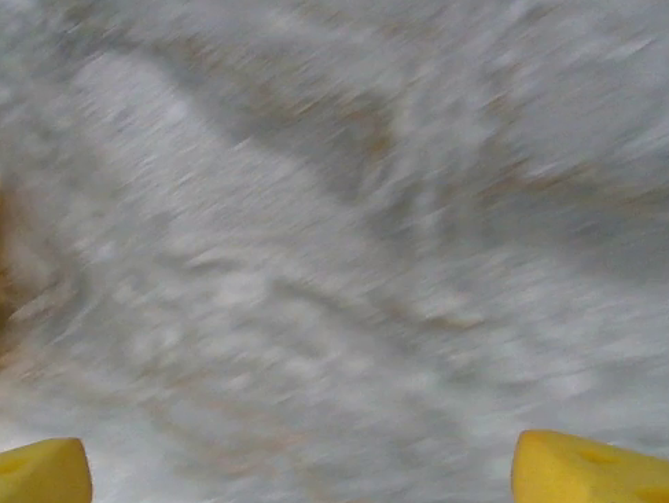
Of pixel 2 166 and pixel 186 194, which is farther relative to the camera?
pixel 2 166

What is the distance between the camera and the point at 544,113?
0.700 feet

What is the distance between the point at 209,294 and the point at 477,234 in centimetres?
11.0

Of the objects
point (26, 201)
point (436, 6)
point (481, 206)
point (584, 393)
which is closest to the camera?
point (584, 393)

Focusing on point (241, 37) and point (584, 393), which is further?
point (241, 37)

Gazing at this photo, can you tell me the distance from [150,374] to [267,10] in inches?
6.86

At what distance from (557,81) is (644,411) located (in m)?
0.124

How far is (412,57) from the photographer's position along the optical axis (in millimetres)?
230

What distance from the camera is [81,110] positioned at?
0.260m

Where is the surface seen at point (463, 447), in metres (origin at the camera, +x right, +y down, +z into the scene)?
(0.045, 0.069, 0.190)

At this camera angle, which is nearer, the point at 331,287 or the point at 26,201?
the point at 331,287

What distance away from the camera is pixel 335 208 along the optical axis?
221mm

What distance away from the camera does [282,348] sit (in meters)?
0.211

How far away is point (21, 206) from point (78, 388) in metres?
0.097

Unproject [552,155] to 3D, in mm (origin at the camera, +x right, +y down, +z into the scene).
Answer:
(82, -36, 209)

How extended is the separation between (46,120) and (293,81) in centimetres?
13.1

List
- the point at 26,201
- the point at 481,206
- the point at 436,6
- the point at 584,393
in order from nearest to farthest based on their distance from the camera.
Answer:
the point at 584,393, the point at 481,206, the point at 436,6, the point at 26,201

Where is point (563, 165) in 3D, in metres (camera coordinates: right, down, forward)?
(0.086, -0.032, 0.207)

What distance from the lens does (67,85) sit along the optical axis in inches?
10.47

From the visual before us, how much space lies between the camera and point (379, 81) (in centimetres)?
23.1

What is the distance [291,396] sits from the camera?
0.206m

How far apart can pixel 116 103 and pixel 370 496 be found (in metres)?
0.211

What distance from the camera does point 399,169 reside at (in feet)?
0.721
